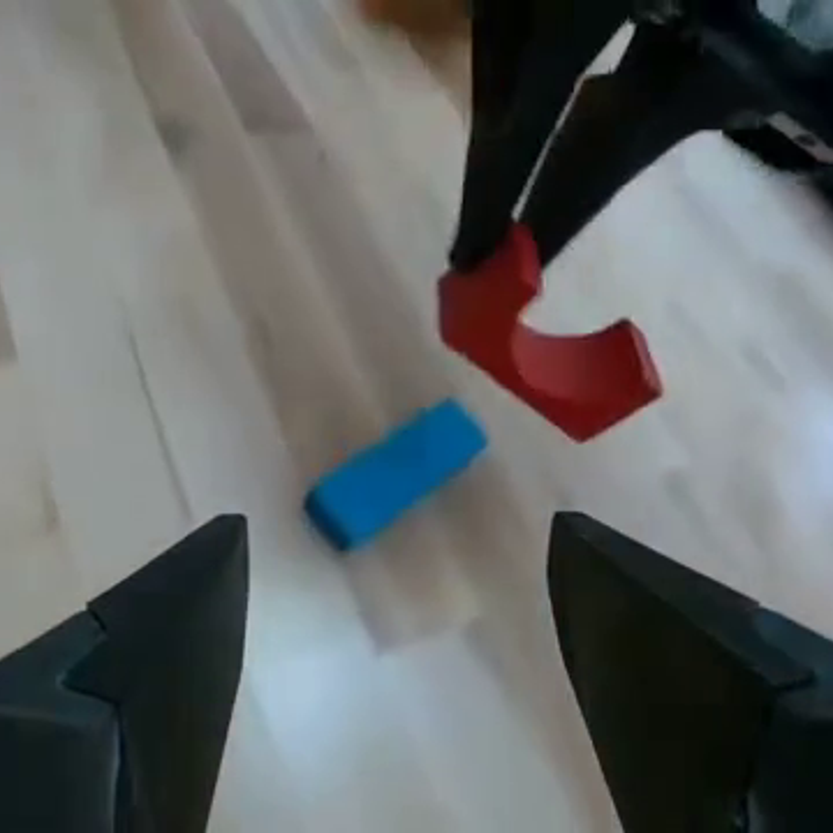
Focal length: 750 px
If the blue block at 424,452 and the red arched block at 584,378 swapped places, which way would the red arched block at 584,378 have to move across the image, right or left? -> left
If a wiper moved rightward across the whole photo, which would it pass later, the blue block at 424,452 or the red arched block at 584,378? -> the red arched block
